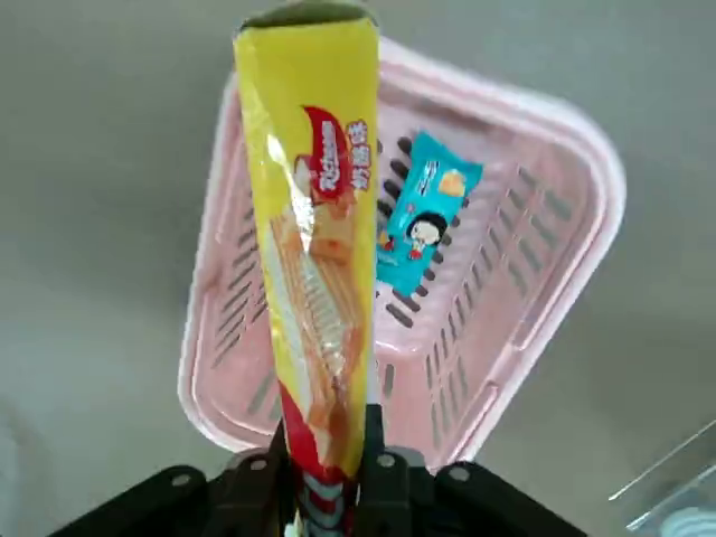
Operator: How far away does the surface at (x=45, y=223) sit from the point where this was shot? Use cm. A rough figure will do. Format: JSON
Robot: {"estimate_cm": 43}
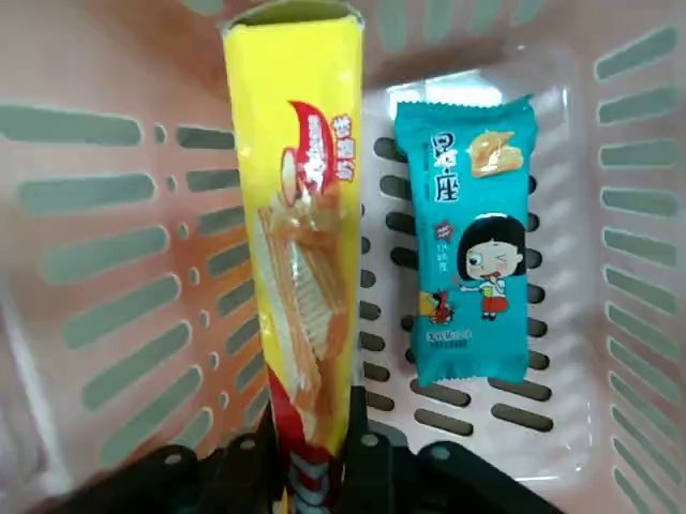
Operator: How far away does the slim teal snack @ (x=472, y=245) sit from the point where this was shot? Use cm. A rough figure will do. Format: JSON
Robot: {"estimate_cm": 17}
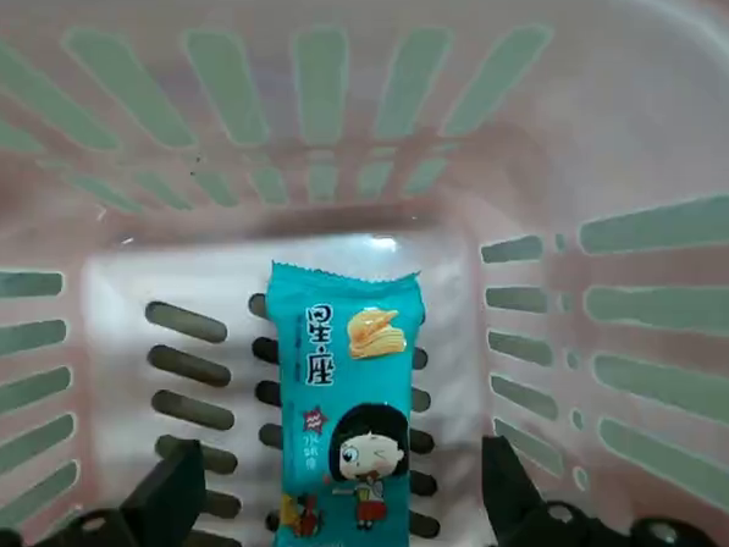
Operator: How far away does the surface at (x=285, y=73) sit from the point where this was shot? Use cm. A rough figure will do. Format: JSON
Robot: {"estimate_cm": 9}
